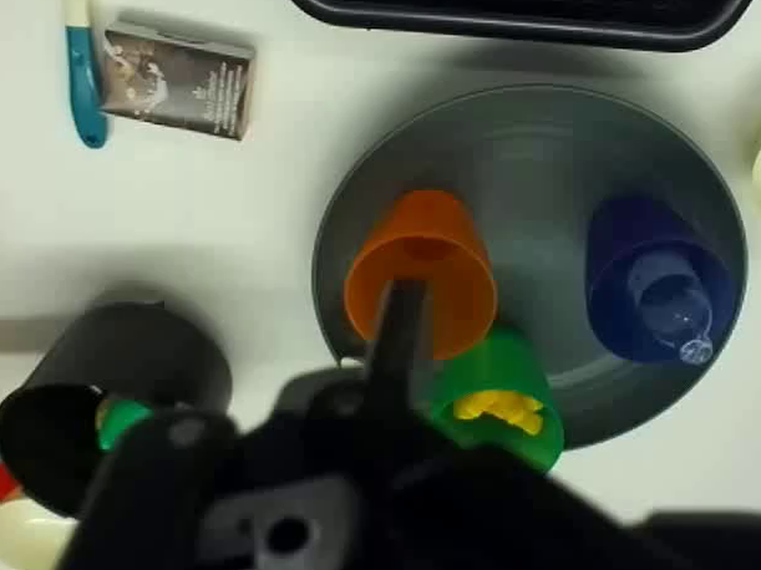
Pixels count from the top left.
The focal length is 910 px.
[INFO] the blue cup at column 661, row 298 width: 7.3 cm.
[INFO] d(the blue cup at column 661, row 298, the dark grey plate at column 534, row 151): 11.5 cm.
